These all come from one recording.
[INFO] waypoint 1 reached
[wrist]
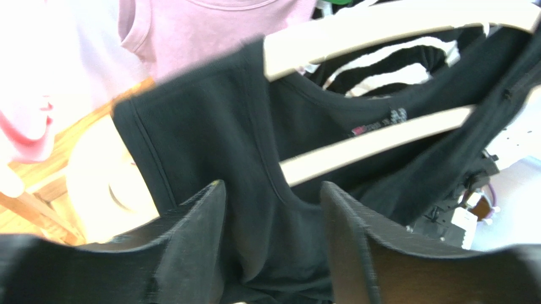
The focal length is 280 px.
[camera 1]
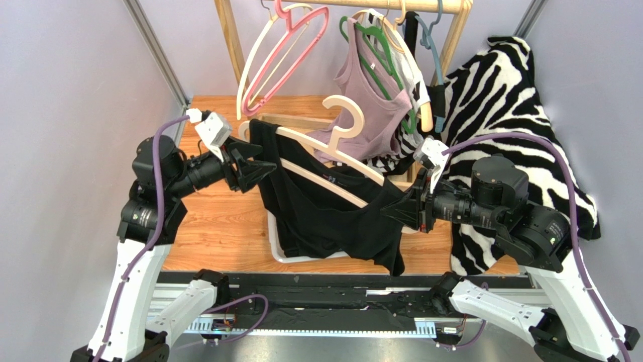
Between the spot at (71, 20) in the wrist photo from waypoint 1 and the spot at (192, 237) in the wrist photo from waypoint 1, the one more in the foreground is the spot at (192, 237) in the wrist photo from waypoint 1.
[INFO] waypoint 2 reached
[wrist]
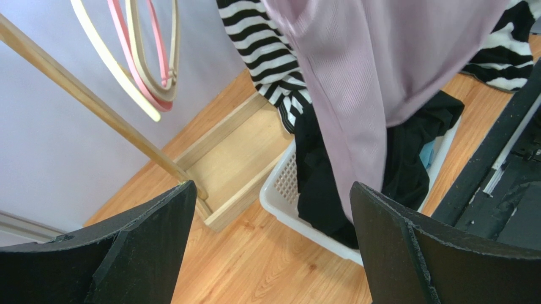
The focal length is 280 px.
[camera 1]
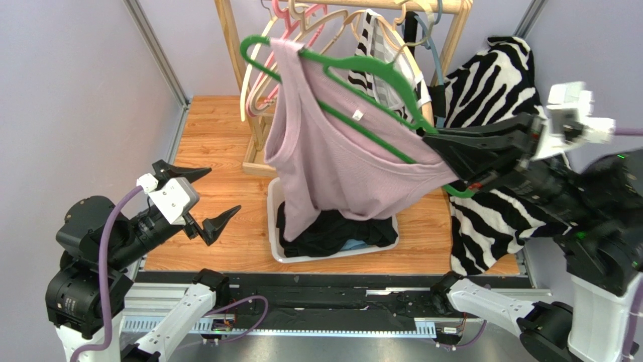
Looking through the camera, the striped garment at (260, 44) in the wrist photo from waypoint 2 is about 24.9 in away.
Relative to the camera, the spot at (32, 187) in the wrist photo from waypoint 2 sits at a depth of 25.9 in.
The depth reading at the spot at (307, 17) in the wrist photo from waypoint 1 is 15.2 in.
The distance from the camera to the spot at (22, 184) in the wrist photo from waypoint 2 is 25.3 in.
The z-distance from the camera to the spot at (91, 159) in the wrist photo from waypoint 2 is 28.6 in.
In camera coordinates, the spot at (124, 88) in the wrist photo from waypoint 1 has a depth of 27.9 in.
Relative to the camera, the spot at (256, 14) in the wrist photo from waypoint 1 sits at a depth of 15.7 in.
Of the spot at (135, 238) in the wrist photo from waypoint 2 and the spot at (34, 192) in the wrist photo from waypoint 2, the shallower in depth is the spot at (135, 238) in the wrist photo from waypoint 2.
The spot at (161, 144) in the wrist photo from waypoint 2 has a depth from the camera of 33.5 in.
